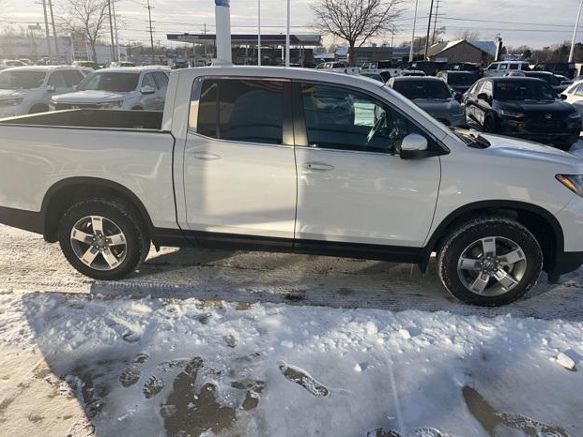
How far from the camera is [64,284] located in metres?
4.11

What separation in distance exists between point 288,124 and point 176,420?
225 cm

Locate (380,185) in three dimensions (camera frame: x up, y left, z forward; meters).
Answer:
(0.26, -0.69, 3.56)

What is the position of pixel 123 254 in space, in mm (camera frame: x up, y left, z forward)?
(-319, 1486, 4089)

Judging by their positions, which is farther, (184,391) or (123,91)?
(123,91)

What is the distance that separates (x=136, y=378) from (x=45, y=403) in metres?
0.50

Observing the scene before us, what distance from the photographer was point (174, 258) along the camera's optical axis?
4.77 meters

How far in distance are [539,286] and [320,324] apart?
2254 mm

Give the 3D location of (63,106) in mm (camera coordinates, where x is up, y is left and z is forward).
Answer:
(2522, 5129, 10388)

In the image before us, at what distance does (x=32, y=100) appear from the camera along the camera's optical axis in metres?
11.8

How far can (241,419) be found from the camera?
8.30 ft

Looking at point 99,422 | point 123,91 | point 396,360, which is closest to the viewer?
point 99,422

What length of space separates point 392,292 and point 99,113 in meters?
3.74

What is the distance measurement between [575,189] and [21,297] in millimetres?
4485

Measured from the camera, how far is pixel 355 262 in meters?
4.75

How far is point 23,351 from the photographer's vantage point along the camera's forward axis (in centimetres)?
309

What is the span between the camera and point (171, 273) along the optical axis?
14.5ft

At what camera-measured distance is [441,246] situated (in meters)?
3.78

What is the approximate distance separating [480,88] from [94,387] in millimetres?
12231

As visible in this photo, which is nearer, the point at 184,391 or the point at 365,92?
the point at 184,391

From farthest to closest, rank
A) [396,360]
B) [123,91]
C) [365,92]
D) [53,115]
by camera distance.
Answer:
1. [123,91]
2. [53,115]
3. [365,92]
4. [396,360]

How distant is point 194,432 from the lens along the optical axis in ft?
8.02

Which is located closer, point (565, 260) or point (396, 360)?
point (396, 360)
